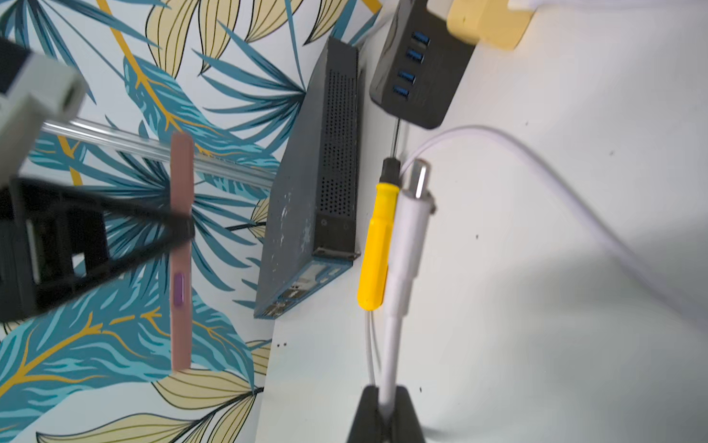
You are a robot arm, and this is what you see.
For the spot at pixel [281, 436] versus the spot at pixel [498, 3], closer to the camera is the spot at pixel [498, 3].
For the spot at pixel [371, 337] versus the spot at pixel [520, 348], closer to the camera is the spot at pixel [520, 348].
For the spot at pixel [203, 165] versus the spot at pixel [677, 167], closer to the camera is the spot at pixel [677, 167].
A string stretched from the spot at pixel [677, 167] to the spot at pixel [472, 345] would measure 4.1 in.
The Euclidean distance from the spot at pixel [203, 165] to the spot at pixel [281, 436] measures 23.9 in.
